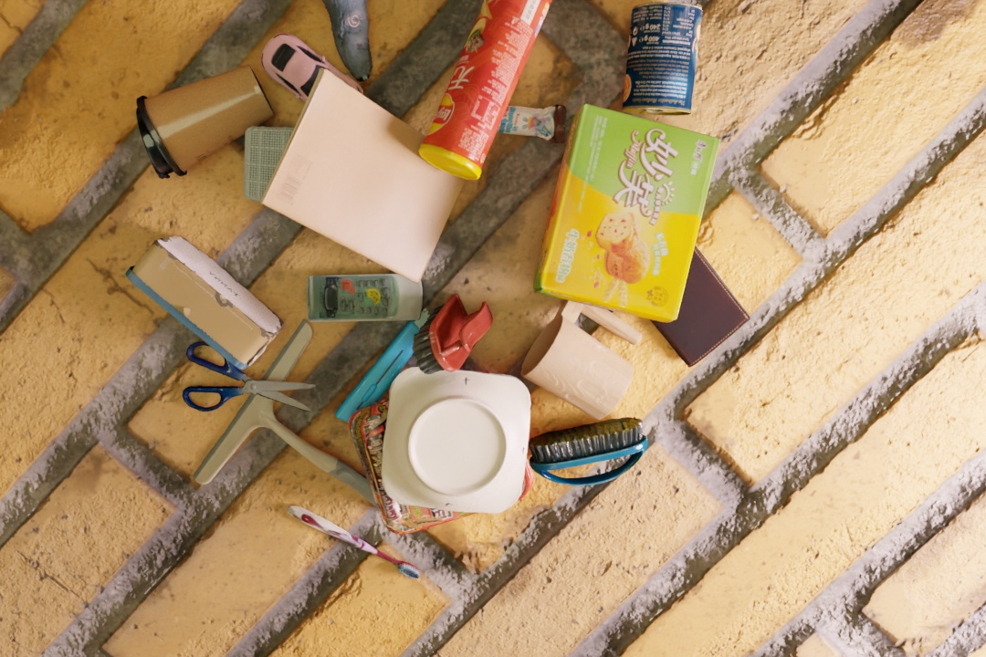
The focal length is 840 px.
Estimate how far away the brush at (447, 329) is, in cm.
93.0
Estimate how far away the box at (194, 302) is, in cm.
95.2
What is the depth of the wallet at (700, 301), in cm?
98.9
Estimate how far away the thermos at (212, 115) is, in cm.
91.7
